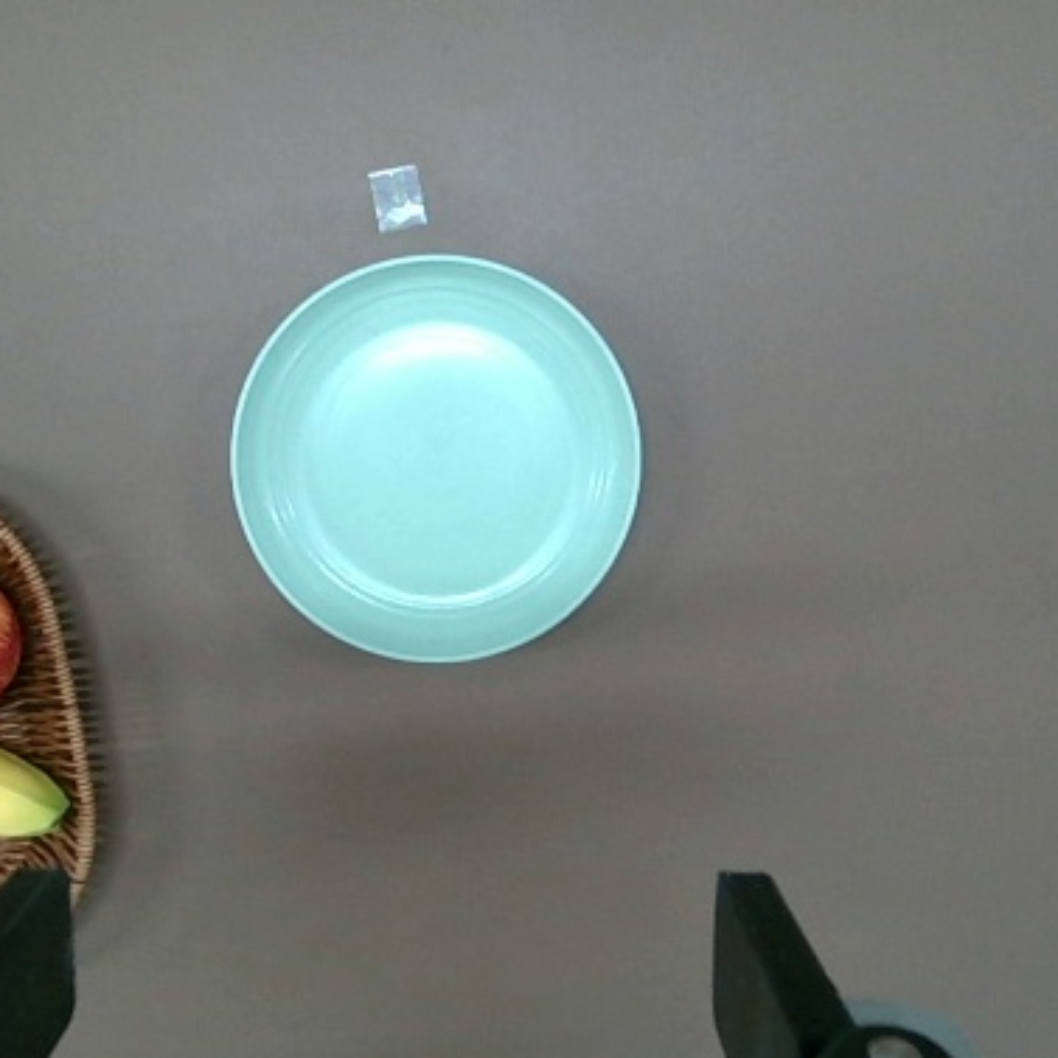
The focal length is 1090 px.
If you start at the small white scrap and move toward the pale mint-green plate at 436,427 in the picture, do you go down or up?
Down.
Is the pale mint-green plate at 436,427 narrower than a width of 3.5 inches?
No.
